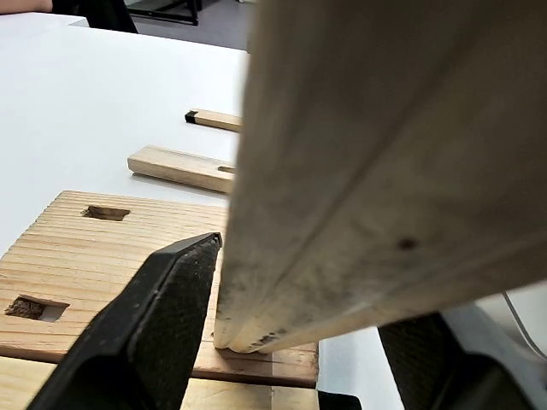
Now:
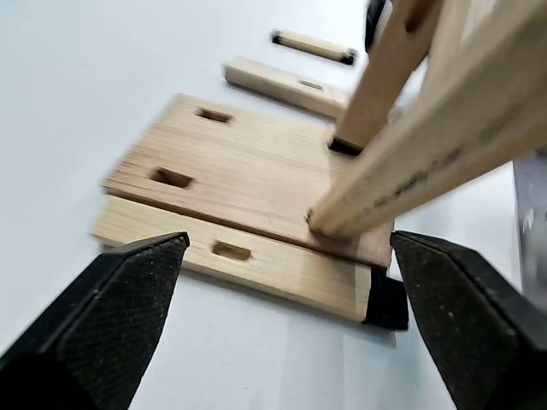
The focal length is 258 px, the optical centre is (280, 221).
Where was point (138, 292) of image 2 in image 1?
on the gripper
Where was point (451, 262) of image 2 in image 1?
on the gripper
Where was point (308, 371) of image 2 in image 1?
out of view
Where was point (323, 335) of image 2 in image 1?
out of view
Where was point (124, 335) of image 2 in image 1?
on the gripper
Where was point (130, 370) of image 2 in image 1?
on the gripper
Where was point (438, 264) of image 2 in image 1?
on the gripper
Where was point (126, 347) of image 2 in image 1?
on the gripper
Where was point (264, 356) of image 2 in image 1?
out of view
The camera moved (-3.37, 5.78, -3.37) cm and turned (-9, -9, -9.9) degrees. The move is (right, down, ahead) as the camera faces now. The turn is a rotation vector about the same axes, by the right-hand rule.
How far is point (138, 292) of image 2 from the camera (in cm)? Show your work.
In image 1: it moves with the camera, so can't triangulate
Depth ~ 6.9 cm
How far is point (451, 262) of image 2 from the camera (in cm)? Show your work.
In image 1: it moves with the camera, so can't triangulate
Depth ~ 6.6 cm
